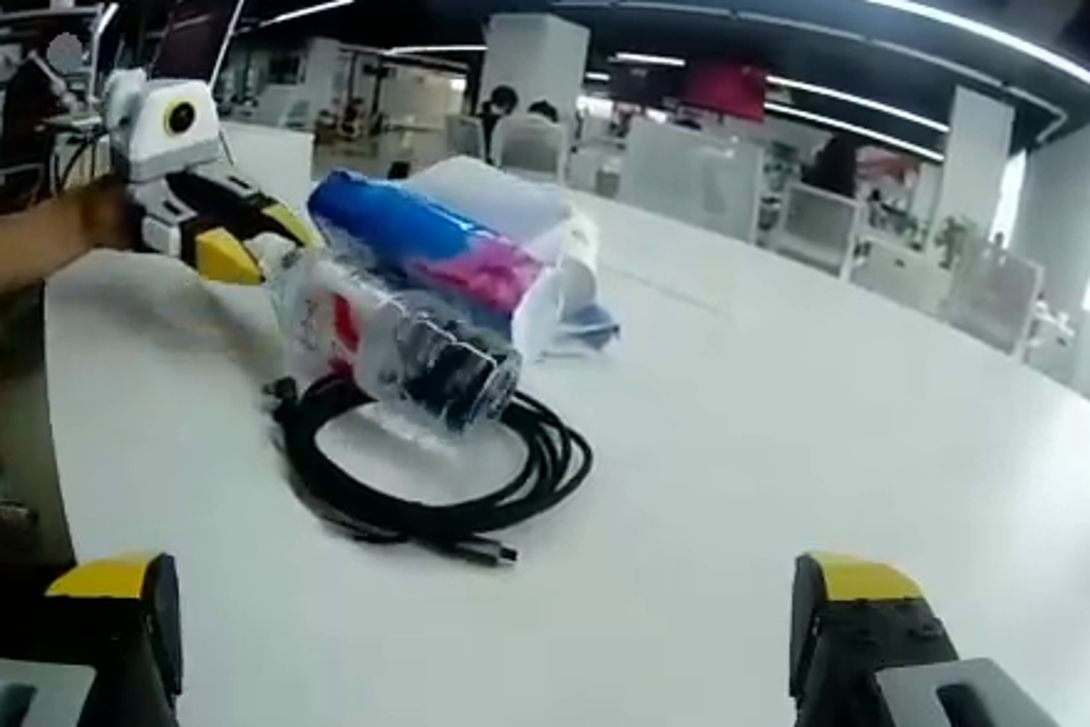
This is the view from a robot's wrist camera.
How wide does the hand have to open to take the bottle located at (440, 370)? Tell me briefly.
Answer: The bottle located at (440, 370) measures 52 millimetres across.
